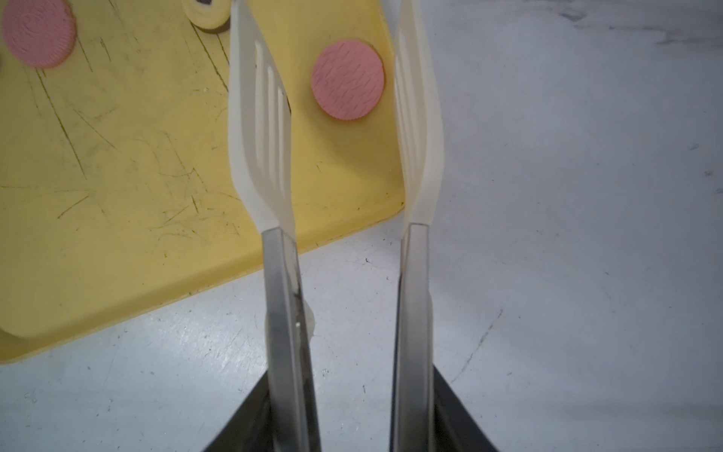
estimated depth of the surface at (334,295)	16.4 centimetres.
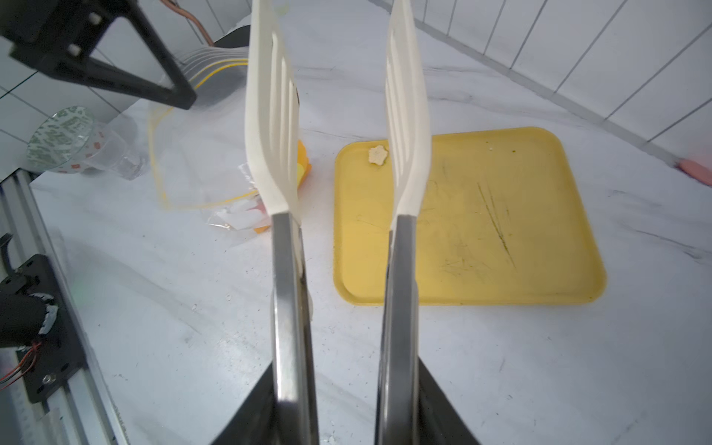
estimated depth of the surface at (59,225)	40.3 centimetres.
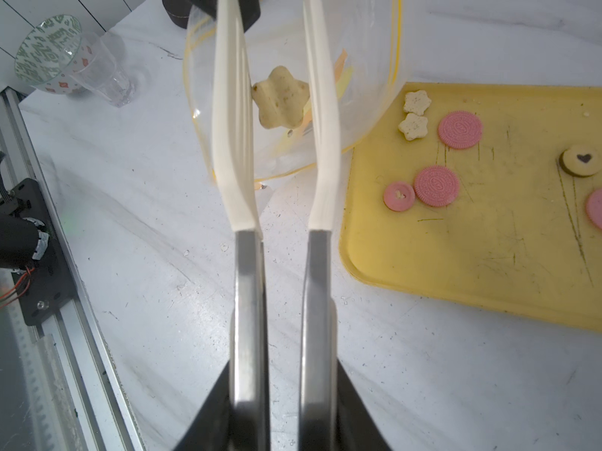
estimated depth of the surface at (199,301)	27.8 centimetres.
